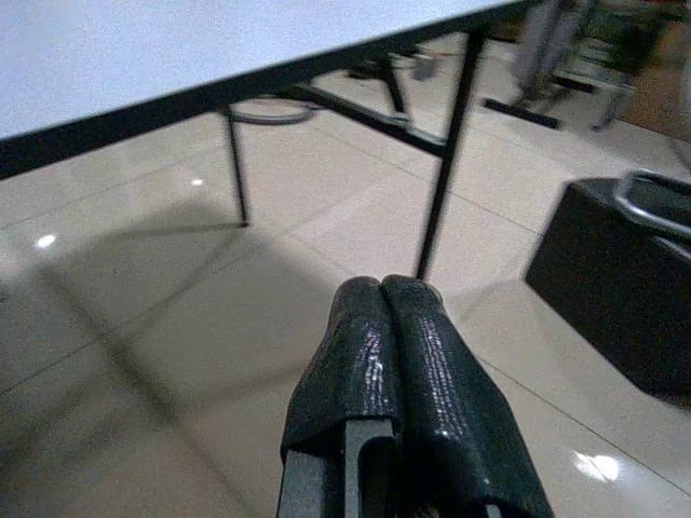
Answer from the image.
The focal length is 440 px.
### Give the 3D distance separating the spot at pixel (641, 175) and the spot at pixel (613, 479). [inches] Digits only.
24.9

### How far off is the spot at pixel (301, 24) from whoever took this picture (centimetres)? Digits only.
33.7

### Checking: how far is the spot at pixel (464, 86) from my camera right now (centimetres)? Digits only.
63.1

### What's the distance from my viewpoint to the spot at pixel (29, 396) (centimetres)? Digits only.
83.6

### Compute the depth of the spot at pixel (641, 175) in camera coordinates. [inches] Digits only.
38.3

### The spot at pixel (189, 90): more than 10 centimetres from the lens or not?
yes

